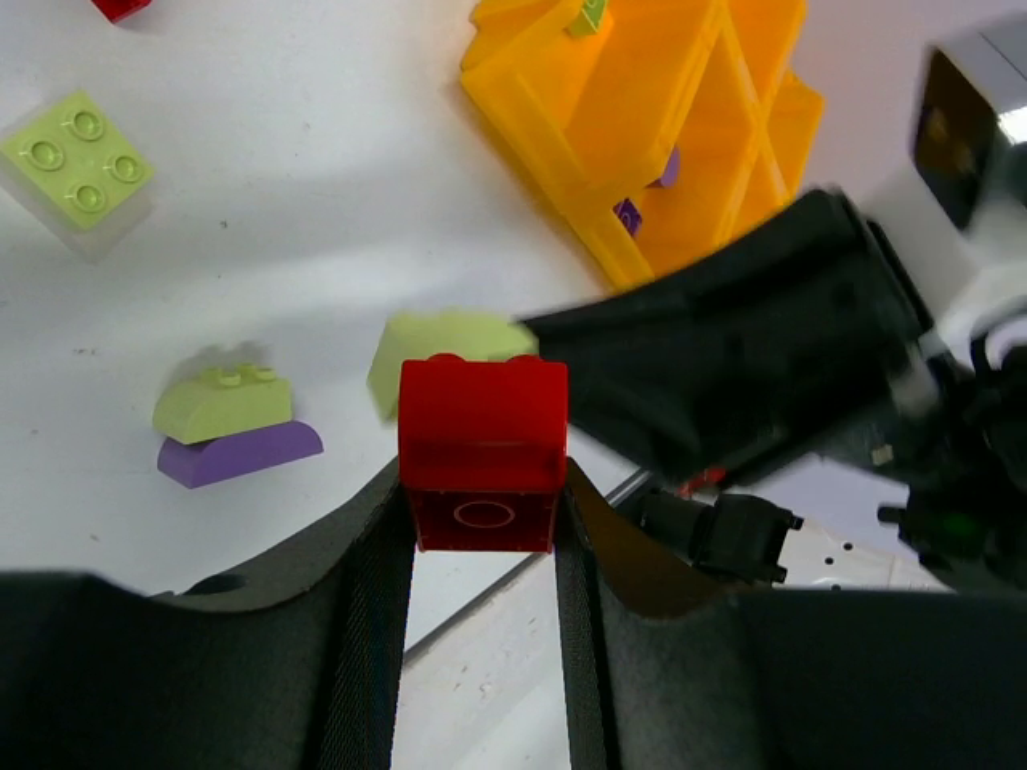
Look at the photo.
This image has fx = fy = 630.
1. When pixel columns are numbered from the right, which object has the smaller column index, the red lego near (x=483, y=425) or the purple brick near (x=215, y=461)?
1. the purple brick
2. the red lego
2
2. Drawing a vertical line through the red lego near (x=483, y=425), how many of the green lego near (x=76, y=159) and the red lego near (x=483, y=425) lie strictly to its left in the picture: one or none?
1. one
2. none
1
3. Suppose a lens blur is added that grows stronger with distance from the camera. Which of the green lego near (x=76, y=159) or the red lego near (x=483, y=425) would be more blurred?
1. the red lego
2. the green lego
2
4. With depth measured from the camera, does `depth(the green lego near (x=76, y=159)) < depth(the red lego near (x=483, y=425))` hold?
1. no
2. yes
1
